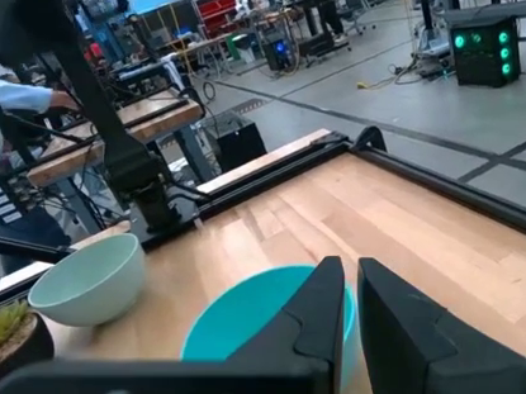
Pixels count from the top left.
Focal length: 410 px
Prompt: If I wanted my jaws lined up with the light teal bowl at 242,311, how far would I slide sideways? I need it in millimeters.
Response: left by 77 mm

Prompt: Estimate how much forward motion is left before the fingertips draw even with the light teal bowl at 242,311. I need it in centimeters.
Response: 22.1 cm

